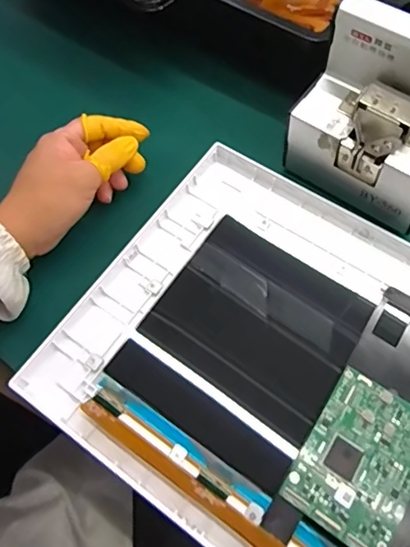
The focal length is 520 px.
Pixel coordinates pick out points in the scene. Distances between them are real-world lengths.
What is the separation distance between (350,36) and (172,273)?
0.765 ft

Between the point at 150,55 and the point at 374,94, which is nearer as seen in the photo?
the point at 374,94

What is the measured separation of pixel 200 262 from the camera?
139.3cm

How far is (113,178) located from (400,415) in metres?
0.29

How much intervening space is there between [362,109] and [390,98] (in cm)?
2.3

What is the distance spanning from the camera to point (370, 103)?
36.8 centimetres

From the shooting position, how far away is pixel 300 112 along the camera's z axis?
1.291 feet

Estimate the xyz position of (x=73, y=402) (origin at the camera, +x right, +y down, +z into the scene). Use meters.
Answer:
(-0.092, 0.089, 0.390)

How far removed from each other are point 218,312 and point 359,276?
121.2 centimetres

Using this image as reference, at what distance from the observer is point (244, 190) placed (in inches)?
18.00

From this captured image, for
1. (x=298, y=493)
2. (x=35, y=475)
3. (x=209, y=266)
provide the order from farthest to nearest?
(x=209, y=266), (x=35, y=475), (x=298, y=493)

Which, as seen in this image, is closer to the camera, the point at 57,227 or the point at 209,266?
the point at 57,227

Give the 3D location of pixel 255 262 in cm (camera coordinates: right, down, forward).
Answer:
(13.2, -3.2, 134.8)

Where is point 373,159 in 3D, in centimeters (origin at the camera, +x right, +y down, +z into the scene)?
(13.1, -8.8, 38.4)

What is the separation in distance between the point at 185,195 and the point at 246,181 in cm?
5.7

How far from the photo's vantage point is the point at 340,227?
43.1 cm

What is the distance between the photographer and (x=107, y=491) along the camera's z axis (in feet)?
1.87

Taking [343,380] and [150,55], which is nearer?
[343,380]

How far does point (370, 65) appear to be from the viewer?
1.235ft

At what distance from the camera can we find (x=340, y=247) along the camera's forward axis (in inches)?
16.71

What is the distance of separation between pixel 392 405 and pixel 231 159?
0.797 ft

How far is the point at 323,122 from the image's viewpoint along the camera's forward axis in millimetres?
391

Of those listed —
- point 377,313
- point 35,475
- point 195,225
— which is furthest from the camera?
point 35,475
